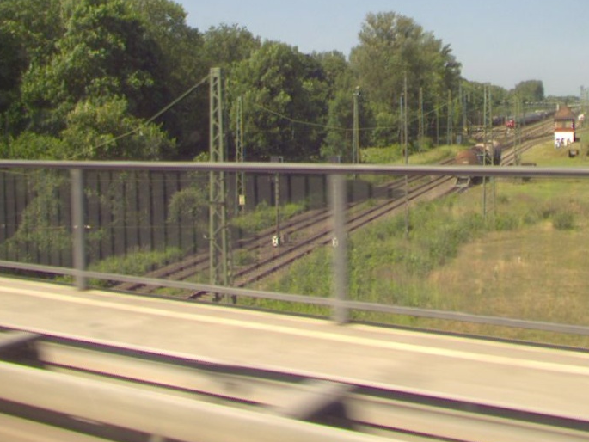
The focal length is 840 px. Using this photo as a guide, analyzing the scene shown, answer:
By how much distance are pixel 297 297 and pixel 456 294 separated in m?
9.17

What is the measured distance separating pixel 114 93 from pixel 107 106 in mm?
15188

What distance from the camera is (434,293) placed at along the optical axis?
43693 mm

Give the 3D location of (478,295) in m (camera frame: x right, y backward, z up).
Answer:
(9.48, -44.36, -3.61)

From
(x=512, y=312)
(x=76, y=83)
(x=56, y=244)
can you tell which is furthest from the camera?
(x=76, y=83)

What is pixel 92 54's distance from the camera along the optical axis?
72.5 meters

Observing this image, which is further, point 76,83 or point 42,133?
point 76,83

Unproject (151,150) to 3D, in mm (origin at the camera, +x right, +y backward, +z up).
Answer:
(-10926, -64015, 5248)

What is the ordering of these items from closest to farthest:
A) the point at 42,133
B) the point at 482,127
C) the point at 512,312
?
the point at 512,312 < the point at 482,127 < the point at 42,133

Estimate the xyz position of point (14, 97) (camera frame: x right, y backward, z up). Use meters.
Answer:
(-25.31, -75.13, 10.72)

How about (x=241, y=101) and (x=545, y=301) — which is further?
(x=241, y=101)

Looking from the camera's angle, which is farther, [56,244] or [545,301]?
[545,301]

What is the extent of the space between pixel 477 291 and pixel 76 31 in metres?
45.8

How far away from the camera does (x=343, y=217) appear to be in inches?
210

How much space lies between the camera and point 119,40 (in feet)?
247

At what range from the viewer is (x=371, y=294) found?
4135 centimetres

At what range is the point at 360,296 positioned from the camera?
133 feet

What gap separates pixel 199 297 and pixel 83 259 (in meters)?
40.5

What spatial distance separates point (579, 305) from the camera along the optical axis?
41425 mm

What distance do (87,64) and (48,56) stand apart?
7.71 m

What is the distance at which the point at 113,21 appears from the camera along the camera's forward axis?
76.6m

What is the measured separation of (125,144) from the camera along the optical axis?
59.7 metres

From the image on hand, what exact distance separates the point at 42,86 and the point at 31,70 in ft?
7.28
